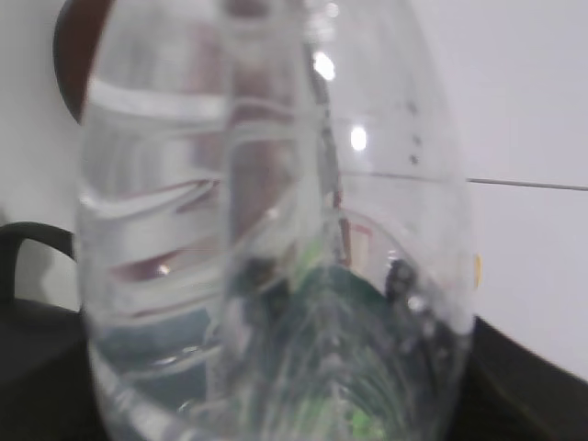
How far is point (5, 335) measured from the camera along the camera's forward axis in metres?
0.163

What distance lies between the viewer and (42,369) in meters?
0.075

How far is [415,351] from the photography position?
3.90 inches

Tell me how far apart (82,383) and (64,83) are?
197 millimetres

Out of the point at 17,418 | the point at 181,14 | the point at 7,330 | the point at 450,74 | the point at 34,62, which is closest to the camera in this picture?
the point at 17,418

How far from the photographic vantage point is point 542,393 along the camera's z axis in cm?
6.3

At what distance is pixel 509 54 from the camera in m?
0.420

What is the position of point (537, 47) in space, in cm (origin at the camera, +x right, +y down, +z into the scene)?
(22.2, -14.4, 41.9)

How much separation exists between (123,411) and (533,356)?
0.070 metres

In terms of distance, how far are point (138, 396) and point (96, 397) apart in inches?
0.76

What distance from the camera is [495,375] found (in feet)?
0.227

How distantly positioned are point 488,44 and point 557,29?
0.213ft

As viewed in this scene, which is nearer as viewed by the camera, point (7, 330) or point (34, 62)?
point (7, 330)

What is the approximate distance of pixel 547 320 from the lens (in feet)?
1.458

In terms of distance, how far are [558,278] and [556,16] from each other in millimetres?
247

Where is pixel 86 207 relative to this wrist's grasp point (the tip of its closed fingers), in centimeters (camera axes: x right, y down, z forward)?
(-11.2, -2.4, 12.5)

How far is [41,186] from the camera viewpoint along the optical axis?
0.217 meters

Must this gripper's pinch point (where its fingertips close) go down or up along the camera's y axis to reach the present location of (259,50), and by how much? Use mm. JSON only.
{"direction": "up", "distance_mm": 136}

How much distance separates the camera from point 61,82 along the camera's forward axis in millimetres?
226

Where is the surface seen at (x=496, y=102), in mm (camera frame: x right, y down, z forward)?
(189, -95, 427)

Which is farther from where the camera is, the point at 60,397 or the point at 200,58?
the point at 200,58

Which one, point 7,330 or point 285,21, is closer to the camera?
point 7,330

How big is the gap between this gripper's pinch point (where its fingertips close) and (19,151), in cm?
15.6

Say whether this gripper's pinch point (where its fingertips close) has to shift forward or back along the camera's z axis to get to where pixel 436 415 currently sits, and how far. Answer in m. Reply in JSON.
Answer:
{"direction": "back", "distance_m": 0.034}

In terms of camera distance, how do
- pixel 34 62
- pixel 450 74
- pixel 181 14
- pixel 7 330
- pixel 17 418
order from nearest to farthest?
pixel 17 418, pixel 7 330, pixel 34 62, pixel 181 14, pixel 450 74

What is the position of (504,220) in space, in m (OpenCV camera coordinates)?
(0.202, 0.016, 0.438)

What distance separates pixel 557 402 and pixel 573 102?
449 mm
